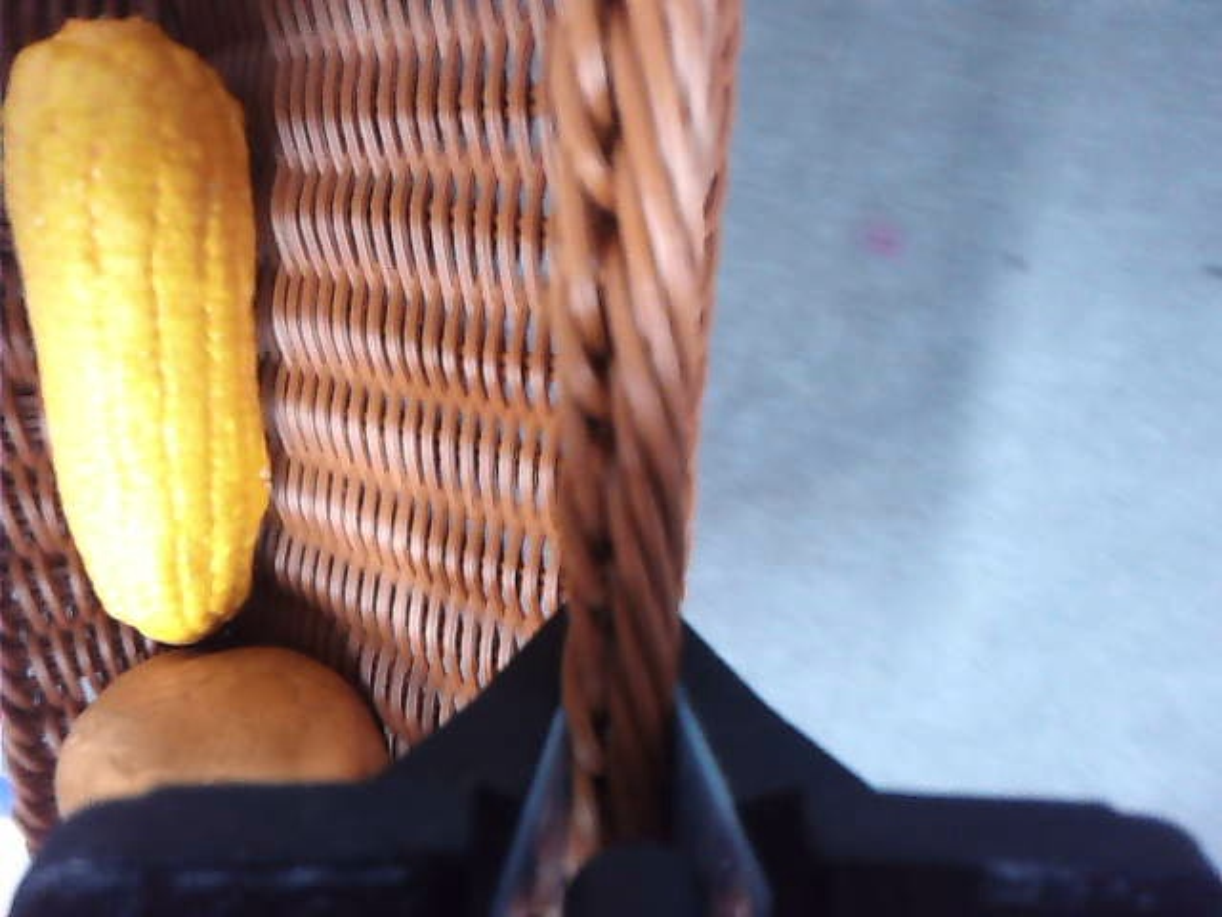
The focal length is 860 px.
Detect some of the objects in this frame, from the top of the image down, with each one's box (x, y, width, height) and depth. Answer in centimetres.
- yellow corn cob: [4, 19, 263, 625]; 16.9 cm
- brown round bread: [55, 648, 333, 168]; 18.4 cm

